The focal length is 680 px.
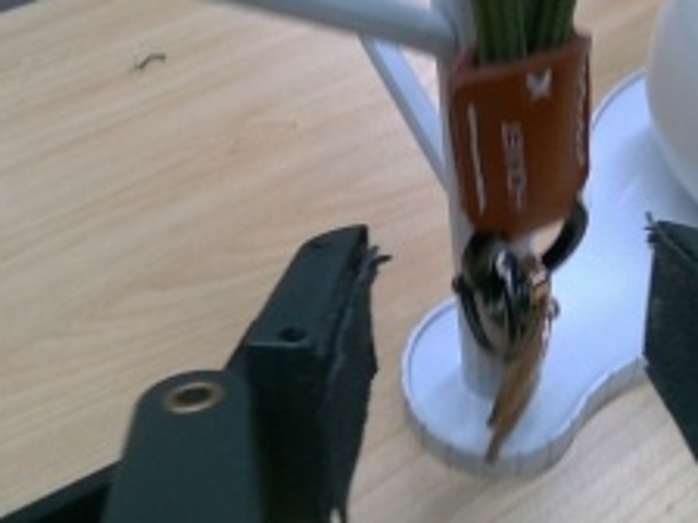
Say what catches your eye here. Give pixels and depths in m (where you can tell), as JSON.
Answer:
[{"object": "orange leather tag", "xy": [521, 138], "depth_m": 0.110}, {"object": "key ring", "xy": [506, 312]}]

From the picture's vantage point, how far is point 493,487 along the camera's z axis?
0.195 metres

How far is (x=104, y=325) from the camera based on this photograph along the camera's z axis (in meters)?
0.253

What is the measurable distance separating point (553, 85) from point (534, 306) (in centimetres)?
5.2

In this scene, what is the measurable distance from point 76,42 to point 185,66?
2.76 inches

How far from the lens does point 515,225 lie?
121 mm

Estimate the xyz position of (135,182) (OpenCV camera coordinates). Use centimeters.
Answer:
(-8.9, -3.4, 29.9)

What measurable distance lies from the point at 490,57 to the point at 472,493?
136 mm

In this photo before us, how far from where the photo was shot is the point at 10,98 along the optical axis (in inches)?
13.75

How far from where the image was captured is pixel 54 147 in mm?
321

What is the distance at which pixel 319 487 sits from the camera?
0.253 feet

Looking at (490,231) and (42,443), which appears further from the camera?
(42,443)

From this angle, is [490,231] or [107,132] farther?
[107,132]

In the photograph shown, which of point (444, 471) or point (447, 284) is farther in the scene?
point (447, 284)

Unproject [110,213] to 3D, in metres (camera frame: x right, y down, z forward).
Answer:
(-0.095, -0.020, 0.289)

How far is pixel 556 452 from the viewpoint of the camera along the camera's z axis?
0.193 metres

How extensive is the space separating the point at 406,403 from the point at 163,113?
0.193 metres

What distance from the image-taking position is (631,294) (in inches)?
8.55
